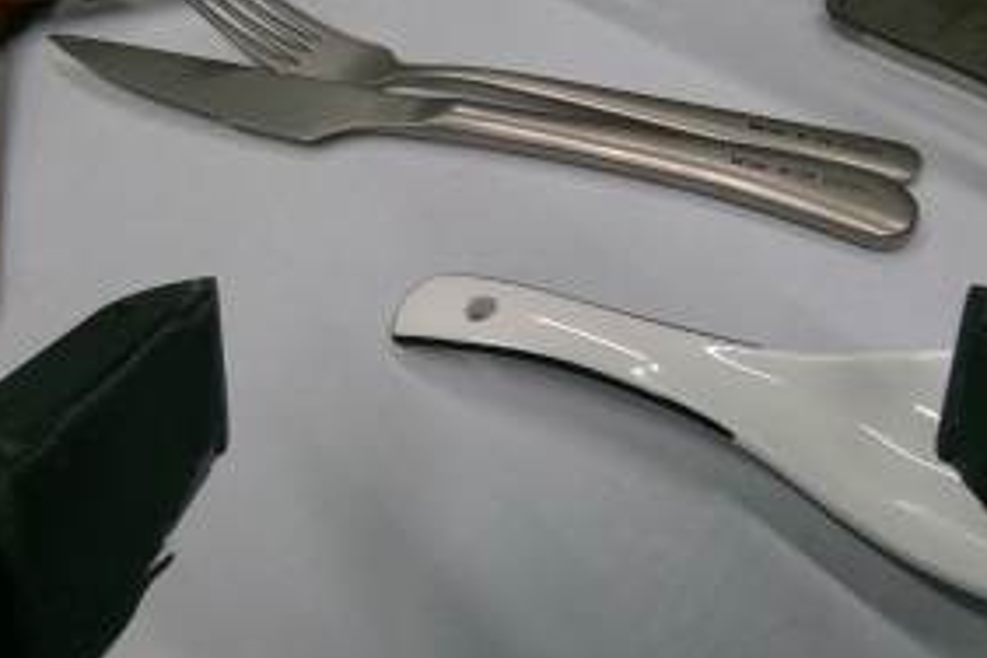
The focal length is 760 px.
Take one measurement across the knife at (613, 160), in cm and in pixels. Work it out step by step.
True size ≈ 21.6 cm
Edge pixels: (78, 61), (914, 216)
Size in pixels = √((914 − 78)² + (216 − 61)²) = 850 px
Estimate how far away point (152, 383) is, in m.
0.069
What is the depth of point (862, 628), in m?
0.112
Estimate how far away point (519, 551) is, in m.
0.122
